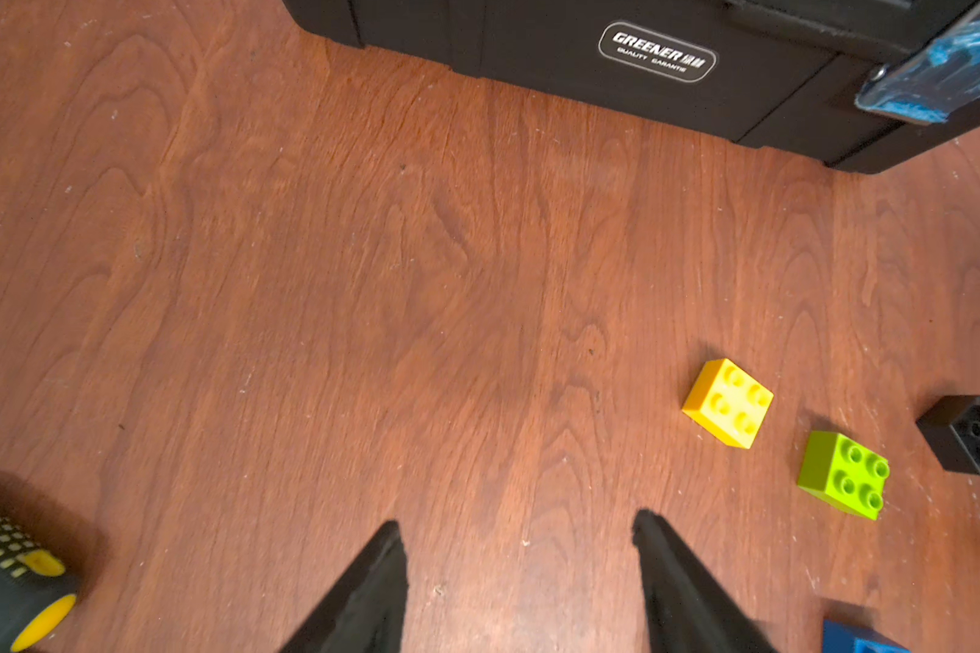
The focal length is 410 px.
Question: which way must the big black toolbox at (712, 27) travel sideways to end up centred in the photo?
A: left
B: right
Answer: A

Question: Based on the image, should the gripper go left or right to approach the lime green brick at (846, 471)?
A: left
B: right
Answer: B

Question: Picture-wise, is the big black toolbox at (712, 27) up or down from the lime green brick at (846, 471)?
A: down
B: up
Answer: B

